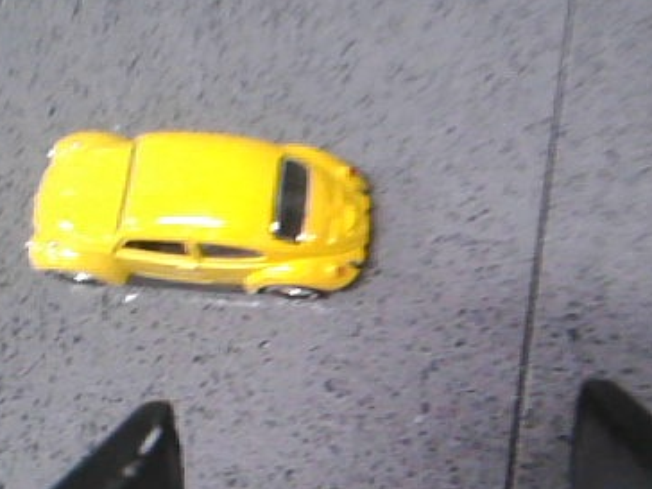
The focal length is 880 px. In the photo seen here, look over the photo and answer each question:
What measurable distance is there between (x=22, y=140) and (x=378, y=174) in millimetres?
124

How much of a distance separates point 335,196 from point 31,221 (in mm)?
106

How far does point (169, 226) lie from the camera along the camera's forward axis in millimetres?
256

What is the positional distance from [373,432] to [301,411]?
0.02 meters

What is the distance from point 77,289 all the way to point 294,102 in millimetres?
95

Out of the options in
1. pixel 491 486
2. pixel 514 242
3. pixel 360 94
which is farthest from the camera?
pixel 360 94

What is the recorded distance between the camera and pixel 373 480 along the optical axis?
26.0 centimetres

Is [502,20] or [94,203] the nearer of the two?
[94,203]

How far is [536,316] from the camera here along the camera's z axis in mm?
270

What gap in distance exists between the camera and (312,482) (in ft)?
0.86

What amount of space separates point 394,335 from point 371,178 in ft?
0.18

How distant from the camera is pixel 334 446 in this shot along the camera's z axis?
26.4cm

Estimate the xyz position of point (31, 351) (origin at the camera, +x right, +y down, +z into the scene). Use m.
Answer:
(-0.092, 0.034, 0.285)

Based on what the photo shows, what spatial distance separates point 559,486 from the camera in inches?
9.99

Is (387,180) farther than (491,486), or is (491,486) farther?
(387,180)

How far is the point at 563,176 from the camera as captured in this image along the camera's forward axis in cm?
28.5

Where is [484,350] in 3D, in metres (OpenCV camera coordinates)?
(0.049, 0.032, 0.269)

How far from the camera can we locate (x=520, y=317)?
0.27m

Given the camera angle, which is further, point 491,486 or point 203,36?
point 203,36

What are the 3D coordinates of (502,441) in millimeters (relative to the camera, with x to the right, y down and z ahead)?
(52, 58, 259)

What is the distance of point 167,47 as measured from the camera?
1.038 ft

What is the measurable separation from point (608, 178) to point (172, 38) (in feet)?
0.52

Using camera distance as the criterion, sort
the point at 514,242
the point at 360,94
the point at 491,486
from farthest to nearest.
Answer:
the point at 360,94
the point at 514,242
the point at 491,486
